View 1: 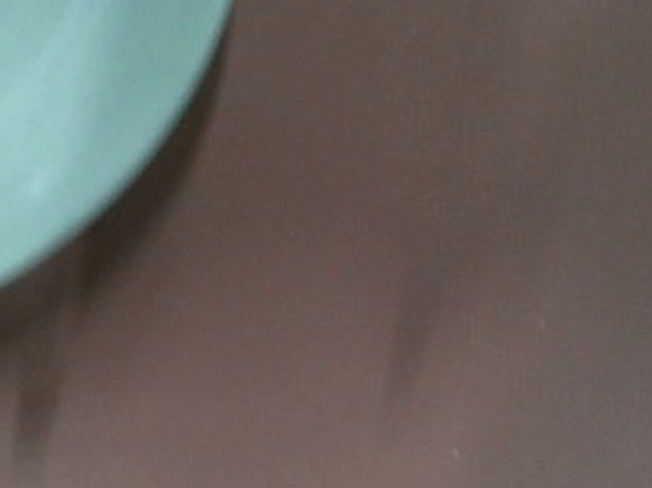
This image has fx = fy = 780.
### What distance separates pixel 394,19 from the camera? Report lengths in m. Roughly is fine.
Roughly 0.20 m.

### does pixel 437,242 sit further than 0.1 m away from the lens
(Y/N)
Y.

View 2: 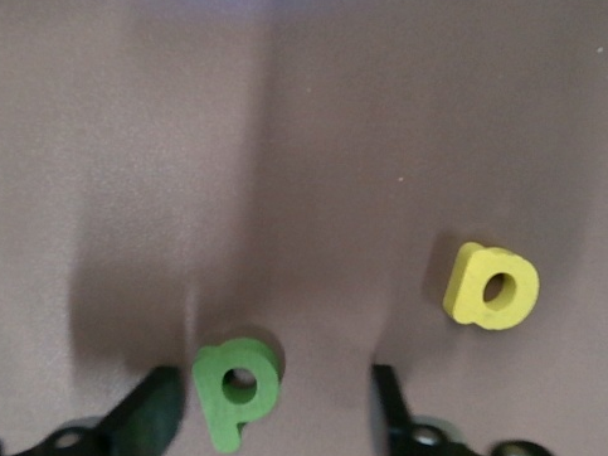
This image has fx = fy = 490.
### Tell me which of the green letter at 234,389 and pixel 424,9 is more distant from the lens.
The green letter at 234,389.

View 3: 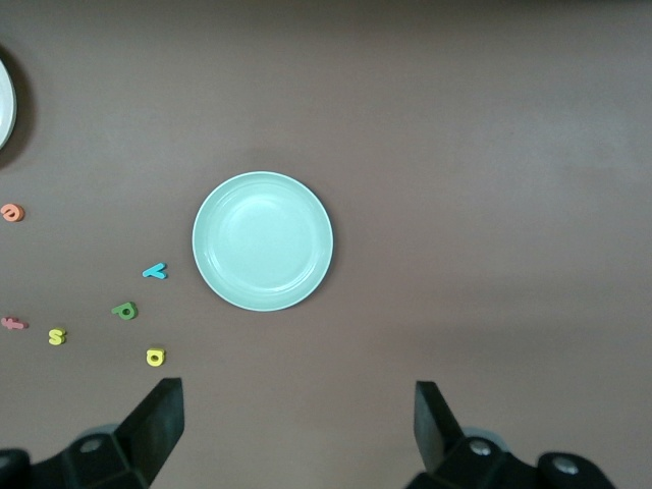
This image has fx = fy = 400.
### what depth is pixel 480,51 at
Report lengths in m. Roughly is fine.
Roughly 0.54 m.

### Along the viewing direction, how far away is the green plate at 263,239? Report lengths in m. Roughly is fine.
Roughly 0.57 m.

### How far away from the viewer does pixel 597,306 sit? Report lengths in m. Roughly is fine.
Roughly 0.58 m.

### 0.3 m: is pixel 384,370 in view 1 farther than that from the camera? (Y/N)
N.

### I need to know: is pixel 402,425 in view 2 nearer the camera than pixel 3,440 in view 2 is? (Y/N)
Y.

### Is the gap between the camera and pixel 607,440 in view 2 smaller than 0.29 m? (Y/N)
Y.

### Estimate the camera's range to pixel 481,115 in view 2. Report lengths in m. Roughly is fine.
Roughly 0.14 m.

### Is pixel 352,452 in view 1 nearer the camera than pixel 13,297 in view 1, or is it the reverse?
Pixel 13,297 in view 1.

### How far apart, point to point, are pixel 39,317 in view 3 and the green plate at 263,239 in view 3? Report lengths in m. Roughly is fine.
Roughly 0.37 m.

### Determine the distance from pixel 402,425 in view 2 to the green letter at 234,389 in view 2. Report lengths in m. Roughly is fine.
Roughly 0.06 m.

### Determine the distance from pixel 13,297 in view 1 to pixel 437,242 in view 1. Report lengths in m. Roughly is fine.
Roughly 0.11 m.

